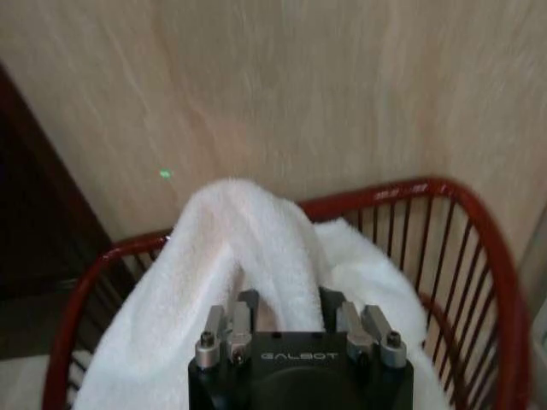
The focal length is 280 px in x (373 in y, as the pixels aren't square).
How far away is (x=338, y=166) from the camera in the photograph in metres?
0.275

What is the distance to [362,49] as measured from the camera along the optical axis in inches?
8.76

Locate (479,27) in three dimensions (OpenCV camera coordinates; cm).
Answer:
(15.6, -10.3, 21.0)

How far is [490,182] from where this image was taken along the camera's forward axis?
0.907ft

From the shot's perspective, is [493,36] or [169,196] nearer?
[493,36]

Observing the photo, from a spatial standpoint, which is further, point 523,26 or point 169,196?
point 169,196

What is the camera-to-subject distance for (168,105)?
0.252 m

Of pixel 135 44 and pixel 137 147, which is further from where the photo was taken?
pixel 137 147

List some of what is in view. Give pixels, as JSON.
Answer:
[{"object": "towel", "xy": [247, 248]}]

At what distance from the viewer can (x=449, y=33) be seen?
0.213 meters

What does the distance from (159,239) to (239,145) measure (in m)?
0.126

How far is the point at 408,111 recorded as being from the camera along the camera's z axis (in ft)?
0.803

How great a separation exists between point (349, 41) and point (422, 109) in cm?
8.3

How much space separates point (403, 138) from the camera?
25.8 cm

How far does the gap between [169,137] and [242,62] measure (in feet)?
0.299

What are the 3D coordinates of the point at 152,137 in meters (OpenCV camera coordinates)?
(-0.119, -0.052, 0.268)

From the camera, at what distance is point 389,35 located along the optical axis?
21.6cm

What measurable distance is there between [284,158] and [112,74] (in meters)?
0.162
